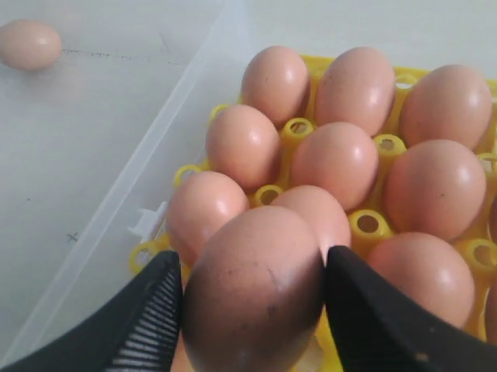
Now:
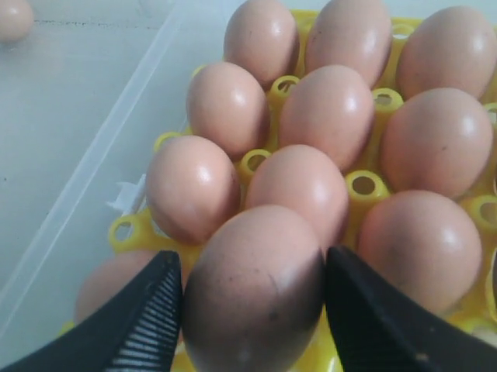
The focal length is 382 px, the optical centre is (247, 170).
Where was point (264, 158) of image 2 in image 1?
[276, 194]
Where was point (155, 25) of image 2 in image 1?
[174, 60]
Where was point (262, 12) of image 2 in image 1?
[277, 60]
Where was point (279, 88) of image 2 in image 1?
[291, 128]
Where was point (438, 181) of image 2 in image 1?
[436, 224]
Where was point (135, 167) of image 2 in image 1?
[151, 194]
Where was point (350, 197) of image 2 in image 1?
[355, 234]
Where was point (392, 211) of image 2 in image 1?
[394, 251]
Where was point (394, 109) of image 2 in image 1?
[397, 154]
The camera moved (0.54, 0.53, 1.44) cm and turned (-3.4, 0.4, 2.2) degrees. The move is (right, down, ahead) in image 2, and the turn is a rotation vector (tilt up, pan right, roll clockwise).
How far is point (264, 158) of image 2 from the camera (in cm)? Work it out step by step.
Match in image 1: (276, 194)
Lens distortion: small
Without the rotation = (276, 194) rotated by (3.4, -0.4, -2.2) degrees = (274, 170)
Parallax in y = 170 - 158 = 12 px
Pixels from centre = 170 - 170 = 0 px
Depth = (focal length × move down - pixels from centre × move ahead) / parallax = (382 × 0.53 - 0 × 1.44) / 12 = (202.46 - 0) / 12 = 202.46 / 12 = 16.9 cm
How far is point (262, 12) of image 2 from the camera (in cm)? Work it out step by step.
Match in image 1: (277, 60)
Lens distortion: small
Without the rotation = (277, 60) rotated by (3.4, -0.4, -2.2) degrees = (270, 34)
Parallax in y = 34 - 12 = 22 px
Pixels from centre = 34 - 170 = -136 px
Depth = (focal length × move down - pixels from centre × move ahead) / parallax = (382 × 0.53 - (-136) × 1.44) / 22 = (202.46 - (-195.84)) / 22 = 398.3 / 22 = 18.1 cm
